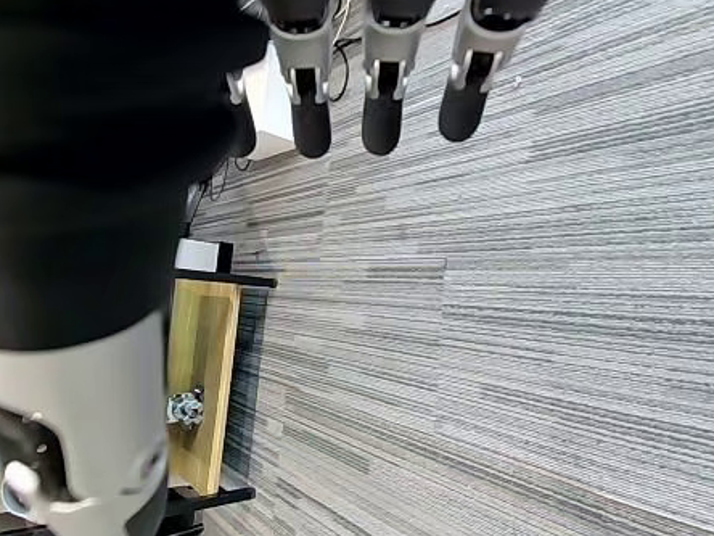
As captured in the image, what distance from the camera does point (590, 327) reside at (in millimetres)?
714

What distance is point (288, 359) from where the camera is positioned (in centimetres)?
121.4

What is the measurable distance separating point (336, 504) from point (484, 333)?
48.1 centimetres

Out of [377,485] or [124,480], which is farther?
[377,485]

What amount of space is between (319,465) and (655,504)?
62.6cm

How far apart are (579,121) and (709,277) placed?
265 millimetres

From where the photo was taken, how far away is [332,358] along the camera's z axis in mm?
1091

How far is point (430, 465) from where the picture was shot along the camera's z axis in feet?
2.859

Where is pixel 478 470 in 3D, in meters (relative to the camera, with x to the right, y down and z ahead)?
(0.178, 0.305, 0.806)

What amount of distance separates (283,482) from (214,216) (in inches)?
34.24

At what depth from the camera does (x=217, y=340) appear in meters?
1.266

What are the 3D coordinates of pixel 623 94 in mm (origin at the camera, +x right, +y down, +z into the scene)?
(346, -230, 717)

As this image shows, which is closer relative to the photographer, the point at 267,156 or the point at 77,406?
the point at 77,406

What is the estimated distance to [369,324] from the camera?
1.021 metres

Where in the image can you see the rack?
[203, 380]

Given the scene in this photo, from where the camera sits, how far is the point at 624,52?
0.721 meters

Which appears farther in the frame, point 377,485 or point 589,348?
point 377,485

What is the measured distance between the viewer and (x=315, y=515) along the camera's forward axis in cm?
106.2
